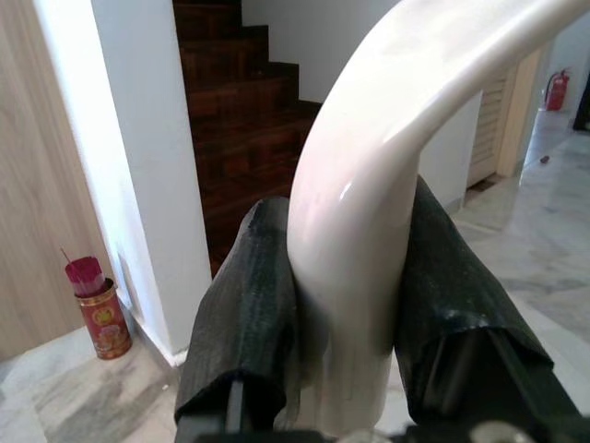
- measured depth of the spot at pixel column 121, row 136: 736mm.
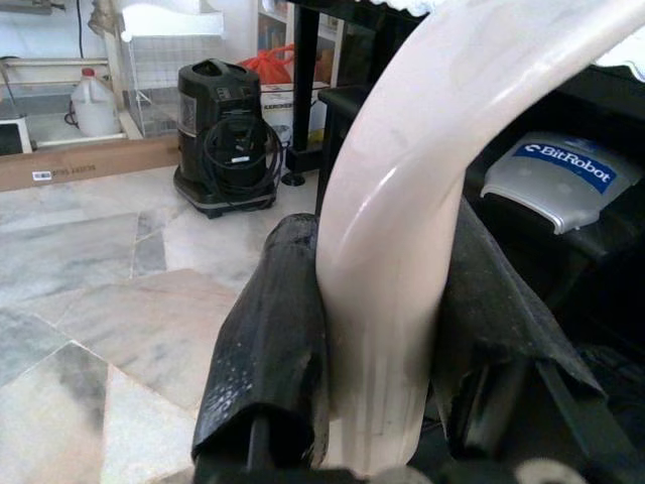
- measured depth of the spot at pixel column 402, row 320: 63mm.
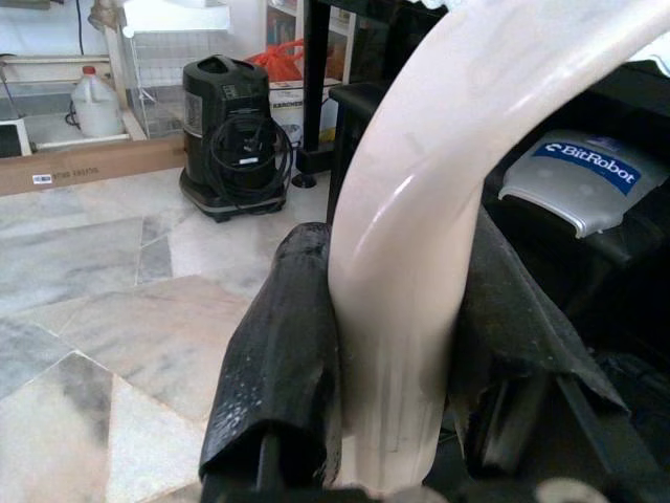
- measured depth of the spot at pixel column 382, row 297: 60mm.
